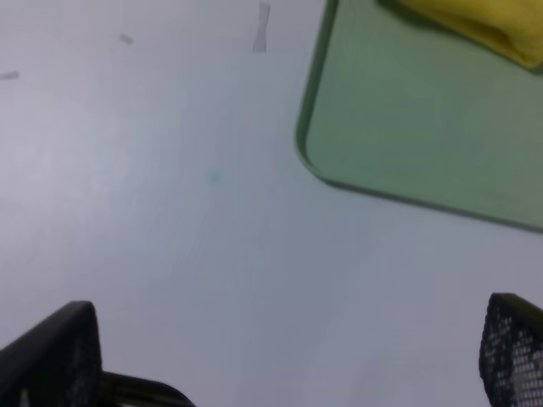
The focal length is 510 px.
Estimate the distance between the camera and the surface at 335,179. In millimetres, please.
383 millimeters
Can you tell how far the surface at 507,321 is from the camera? In millimetres, please.
106 millimeters
the depth at the surface at 442,394? In millimetres, please.
360 millimeters
What's the z-distance of the surface at 460,39 from the camera? In millimetres, please.
396 millimeters
How distant is the surface at 335,179 from the surface at 460,39? In millimetres, please.
146 millimeters
